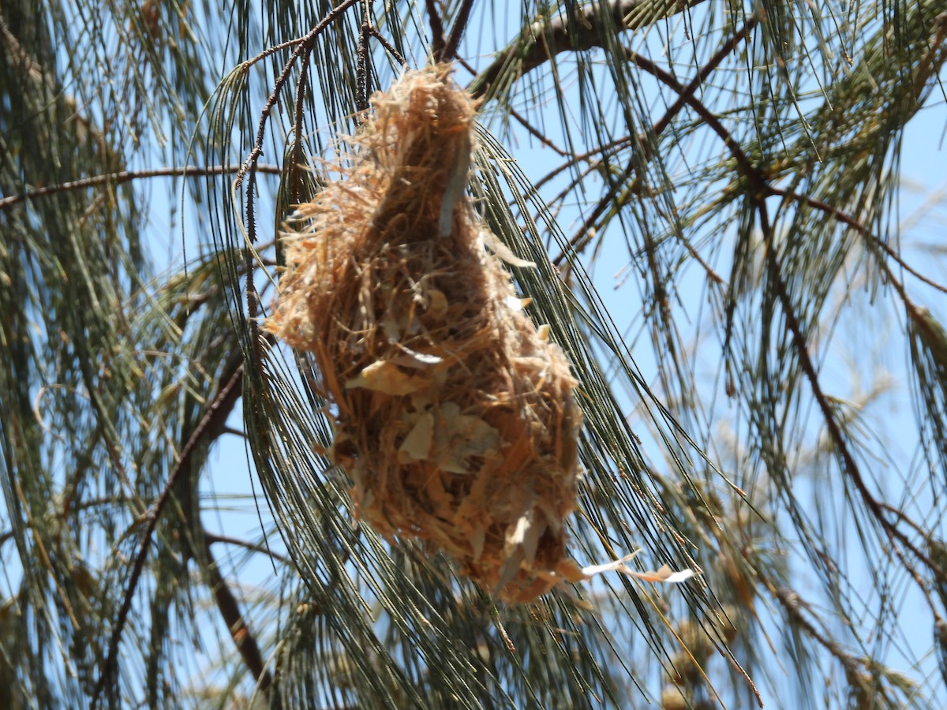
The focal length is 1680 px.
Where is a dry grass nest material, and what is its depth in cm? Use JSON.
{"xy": [435, 349], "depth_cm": 51.4}
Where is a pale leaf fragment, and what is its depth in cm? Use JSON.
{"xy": [387, 379], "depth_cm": 50.8}
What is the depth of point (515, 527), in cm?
50.4
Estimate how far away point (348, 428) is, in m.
0.53
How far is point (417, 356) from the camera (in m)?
0.51
